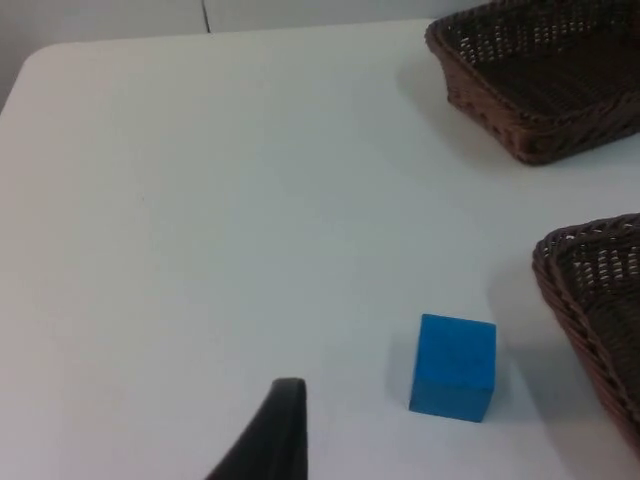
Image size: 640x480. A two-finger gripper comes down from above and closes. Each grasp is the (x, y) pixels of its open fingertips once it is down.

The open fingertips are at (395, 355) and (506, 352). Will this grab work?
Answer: Yes

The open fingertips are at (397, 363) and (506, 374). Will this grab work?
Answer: Yes

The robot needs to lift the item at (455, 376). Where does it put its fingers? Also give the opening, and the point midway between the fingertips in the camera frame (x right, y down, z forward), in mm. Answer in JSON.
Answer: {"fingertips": [[398, 363], [505, 382]], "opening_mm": 71, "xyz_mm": [86, 82, 417]}

